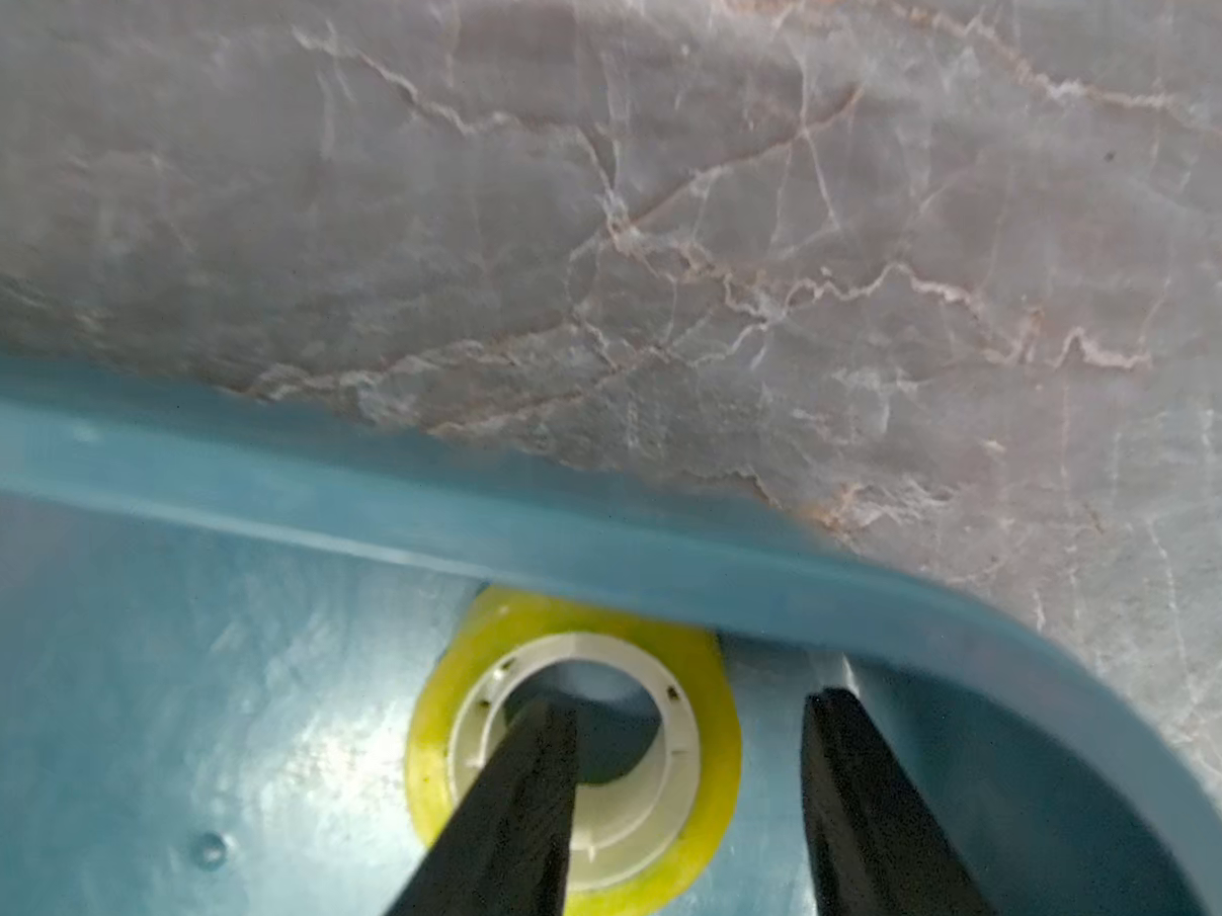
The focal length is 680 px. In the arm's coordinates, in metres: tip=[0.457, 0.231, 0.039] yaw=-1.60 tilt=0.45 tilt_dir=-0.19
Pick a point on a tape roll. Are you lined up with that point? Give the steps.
Tape roll: pixel (654, 821)
Where the gripper would land: (690, 721)
Offset right in the picture ≈ -0.005 m
Offset up in the picture ≈ -0.014 m
Picture right, in the arm's axes = (cos(yaw), sin(yaw)) = (cos(-1.60), sin(-1.60)) = (-0.029, -1.000)
Picture up, in the arm's axes = (-sin(yaw), cos(yaw)) = (1.000, -0.029)
Move = offset right × picture right + offset up × picture up = -0.005 × (-0.029, -1.000) + (-0.014) × (1.000, -0.029) = (-0.014, 0.005) m
New position = tip + move = (0.457, 0.231) + (-0.014, 0.005) = (0.443, 0.236) m
Distance to move = √((-0.014)² + 0.005²) = 0.015 m
Lined up (within 0.02 m)? 0.015 < 0.02, so yes
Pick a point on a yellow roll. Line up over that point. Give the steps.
Yellow roll: pixel (627, 897)
Where the gripper would land: (690, 721)
Offset right in the picture ≈ -0.009 m
Offset up in the picture ≈ -0.023 m
Picture right, in the arm's axes = (cos(yaw), sin(yaw)) = (cos(-1.60), sin(-1.60)) = (-0.029, -1.000)
Picture up, in the arm's axes = (-sin(yaw), cos(yaw)) = (1.000, -0.029)
Move = offset right × picture right + offset up × picture up = -0.009 × (-0.029, -1.000) + (-0.023) × (1.000, -0.029) = (-0.023, 0.010) m
New position = tip + move = (0.457, 0.231) + (-0.023, 0.010) = (0.434, 0.241) m
Distance to move = √((-0.023)² + 0.010²) = 0.025 m
Lined up already (within 0.02 m)? 0.025 ≥ 0.02, so no
